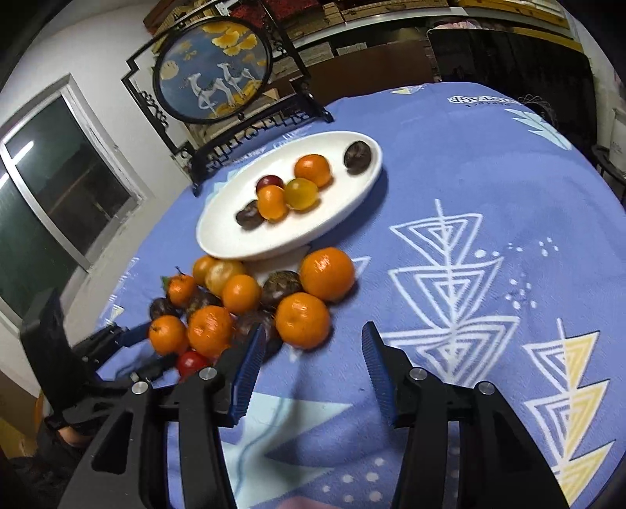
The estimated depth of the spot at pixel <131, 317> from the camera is 31.3 centimetres.
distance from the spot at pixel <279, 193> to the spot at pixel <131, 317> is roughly 32.1 centimetres
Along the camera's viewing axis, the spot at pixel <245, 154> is 58.4 centimetres out.
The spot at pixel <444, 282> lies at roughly 15.6 centimetres from the camera.
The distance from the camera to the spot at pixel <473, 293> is 13.9 centimetres.
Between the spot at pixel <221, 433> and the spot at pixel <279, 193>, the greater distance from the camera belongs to the spot at pixel <279, 193>.
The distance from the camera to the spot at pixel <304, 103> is 52.5 centimetres.
